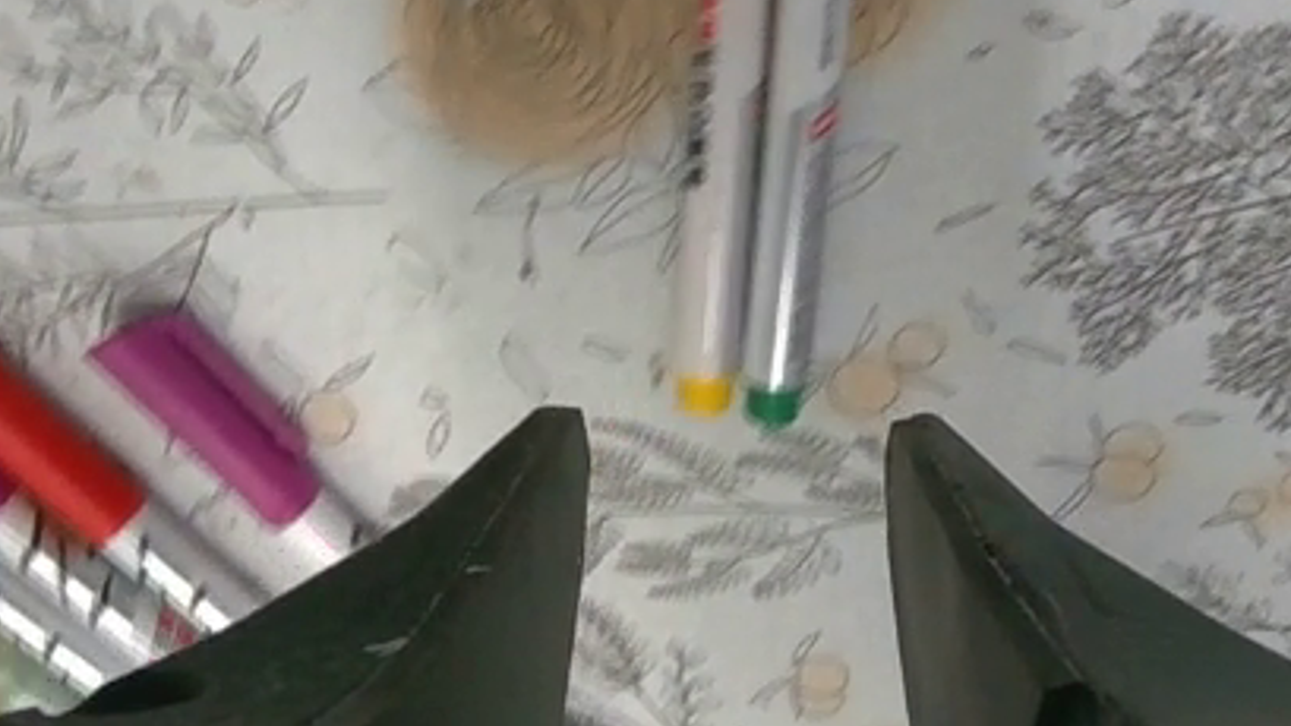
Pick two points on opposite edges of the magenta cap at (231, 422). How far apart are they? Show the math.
Actual size ≈ 4.1 cm
Opposite edges: (127, 325), (314, 500)
Size in pixels = √((314 − 127)² + (500 − 325)²) = 256 px
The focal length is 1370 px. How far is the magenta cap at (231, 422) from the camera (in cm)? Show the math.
Distance from the camera = focal length × actual size / size in pixels = 1370 × 4.1 / 256 = 21.9 cm
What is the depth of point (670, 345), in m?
0.217
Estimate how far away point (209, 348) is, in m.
0.220
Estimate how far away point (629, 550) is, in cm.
23.7
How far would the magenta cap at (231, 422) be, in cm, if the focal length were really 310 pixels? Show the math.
Distance from the camera = focal length × actual size / size in pixels = 310 × 4.1 / 256 = 5.0 cm
